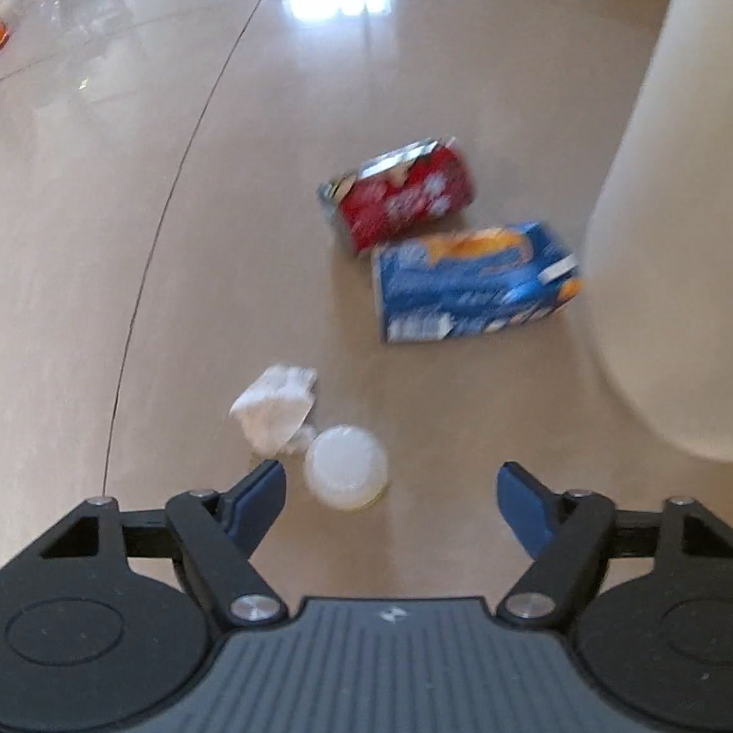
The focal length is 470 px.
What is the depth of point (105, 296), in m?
0.29
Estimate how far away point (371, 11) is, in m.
0.39
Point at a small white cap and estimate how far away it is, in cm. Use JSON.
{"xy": [347, 462], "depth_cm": 24.1}
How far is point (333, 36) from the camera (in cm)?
37.7
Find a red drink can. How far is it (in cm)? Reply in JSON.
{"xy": [421, 181], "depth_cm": 25.3}
